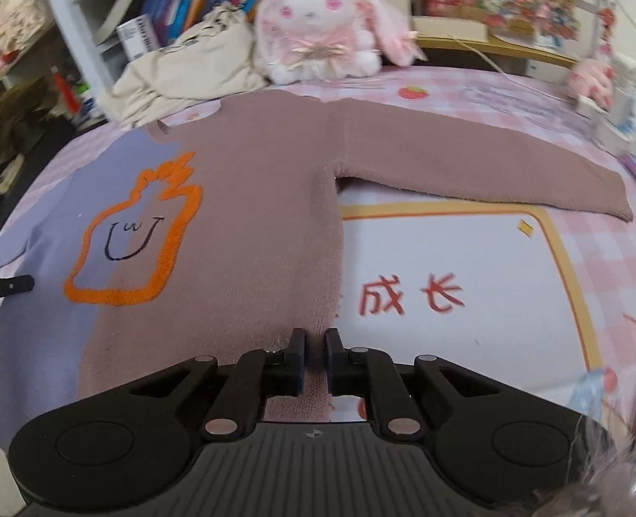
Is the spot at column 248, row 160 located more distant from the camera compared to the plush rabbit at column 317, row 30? nope
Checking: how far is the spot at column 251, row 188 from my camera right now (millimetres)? 225
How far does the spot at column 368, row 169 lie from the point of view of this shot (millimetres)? 222
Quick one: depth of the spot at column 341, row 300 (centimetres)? 18.0
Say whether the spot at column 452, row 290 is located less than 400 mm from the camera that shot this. yep
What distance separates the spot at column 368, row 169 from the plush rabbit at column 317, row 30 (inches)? 9.5
